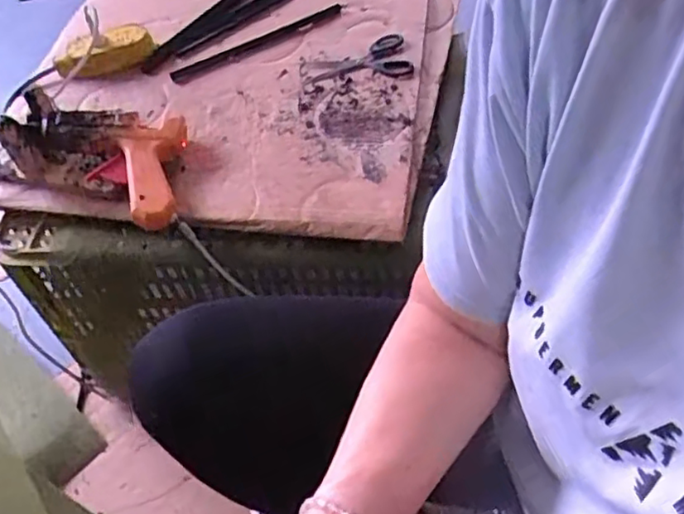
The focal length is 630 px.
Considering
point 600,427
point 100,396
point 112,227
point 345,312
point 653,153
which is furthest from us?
point 100,396

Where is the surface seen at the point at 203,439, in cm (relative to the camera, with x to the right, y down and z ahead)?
(-11.1, 14.6, 50.2)

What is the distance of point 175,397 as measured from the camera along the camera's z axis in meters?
0.487

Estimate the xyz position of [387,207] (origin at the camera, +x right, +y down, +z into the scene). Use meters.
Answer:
(0.049, -0.054, 0.681)

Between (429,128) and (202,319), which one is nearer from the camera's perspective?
(202,319)

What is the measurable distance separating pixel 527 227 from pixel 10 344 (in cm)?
96.6

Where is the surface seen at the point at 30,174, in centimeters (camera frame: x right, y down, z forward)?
(-36.9, -9.8, 74.2)

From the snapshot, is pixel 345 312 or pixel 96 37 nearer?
pixel 345 312

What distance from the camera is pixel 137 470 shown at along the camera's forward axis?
2.854 ft

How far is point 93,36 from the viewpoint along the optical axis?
0.837 metres

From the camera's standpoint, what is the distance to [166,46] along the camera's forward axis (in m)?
0.881

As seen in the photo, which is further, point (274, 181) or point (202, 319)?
point (274, 181)

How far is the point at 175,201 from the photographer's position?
69.5cm

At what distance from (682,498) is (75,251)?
64.4 centimetres

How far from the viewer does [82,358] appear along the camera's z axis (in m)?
0.889

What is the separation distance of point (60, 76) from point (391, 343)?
2.265ft

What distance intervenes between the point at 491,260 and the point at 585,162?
9.4 centimetres

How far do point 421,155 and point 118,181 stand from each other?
0.349 meters

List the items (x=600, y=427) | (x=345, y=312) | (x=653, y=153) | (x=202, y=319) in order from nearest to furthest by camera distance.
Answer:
(x=653, y=153), (x=600, y=427), (x=202, y=319), (x=345, y=312)

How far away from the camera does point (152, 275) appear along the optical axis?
2.407ft

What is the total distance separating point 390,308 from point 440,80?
38.7 centimetres

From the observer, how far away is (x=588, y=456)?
0.326 metres

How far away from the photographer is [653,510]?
0.966 feet
